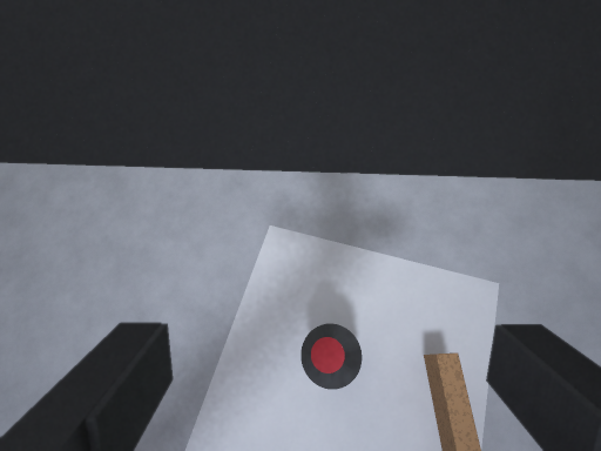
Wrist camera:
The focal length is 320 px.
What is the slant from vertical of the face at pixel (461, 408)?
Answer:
90°
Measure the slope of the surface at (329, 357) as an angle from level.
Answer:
0°
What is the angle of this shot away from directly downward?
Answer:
24°
